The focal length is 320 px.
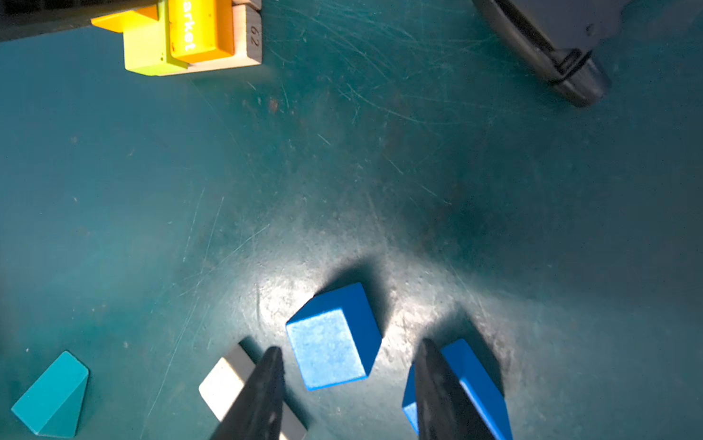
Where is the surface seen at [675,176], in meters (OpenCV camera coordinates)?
(0.120, -0.016, 0.121)

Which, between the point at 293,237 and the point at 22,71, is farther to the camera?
the point at 22,71

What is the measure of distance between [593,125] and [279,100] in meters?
0.142

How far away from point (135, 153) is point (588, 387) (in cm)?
26.6

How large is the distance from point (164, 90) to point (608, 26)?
0.221 metres

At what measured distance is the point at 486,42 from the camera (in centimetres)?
13.2

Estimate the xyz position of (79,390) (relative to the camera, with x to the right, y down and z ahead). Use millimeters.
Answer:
(-199, 115, 243)

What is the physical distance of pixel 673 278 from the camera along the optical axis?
0.127 metres

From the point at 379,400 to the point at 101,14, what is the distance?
0.676ft

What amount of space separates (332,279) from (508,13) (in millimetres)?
132

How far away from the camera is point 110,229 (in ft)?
0.715

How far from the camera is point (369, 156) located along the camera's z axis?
155 mm

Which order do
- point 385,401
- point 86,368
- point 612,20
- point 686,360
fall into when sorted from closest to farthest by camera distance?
1. point 612,20
2. point 686,360
3. point 385,401
4. point 86,368

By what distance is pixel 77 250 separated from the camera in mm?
232

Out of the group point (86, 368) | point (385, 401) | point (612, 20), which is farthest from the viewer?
point (86, 368)

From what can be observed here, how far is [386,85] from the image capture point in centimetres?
14.7

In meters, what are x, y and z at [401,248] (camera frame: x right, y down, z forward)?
(0.024, 0.012, 0.157)

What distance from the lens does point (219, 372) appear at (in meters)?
0.184

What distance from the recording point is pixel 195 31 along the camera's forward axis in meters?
0.141

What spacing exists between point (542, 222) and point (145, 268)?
231mm

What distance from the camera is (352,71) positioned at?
151 millimetres

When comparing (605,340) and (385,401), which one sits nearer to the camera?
(605,340)

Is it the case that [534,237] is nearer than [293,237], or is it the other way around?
[534,237]
